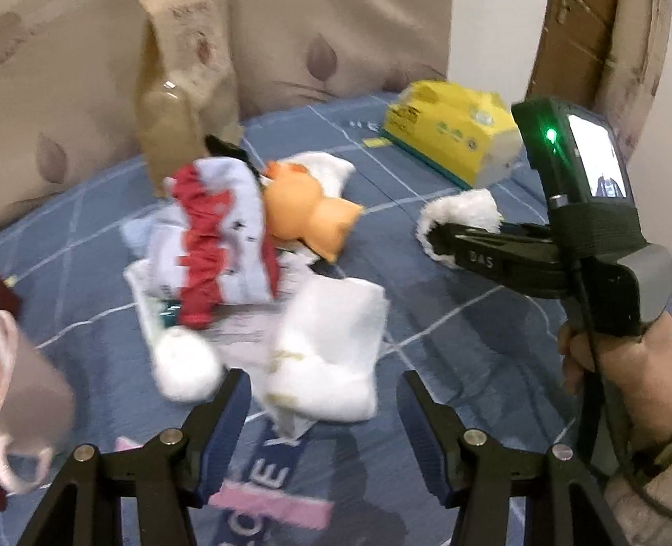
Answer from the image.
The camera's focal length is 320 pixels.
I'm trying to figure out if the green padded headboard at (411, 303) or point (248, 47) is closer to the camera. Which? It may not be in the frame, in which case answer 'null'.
null
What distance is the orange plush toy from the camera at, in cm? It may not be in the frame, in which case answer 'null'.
21.5 cm.
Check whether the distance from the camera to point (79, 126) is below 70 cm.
Yes.
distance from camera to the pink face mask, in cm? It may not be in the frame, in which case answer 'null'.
null
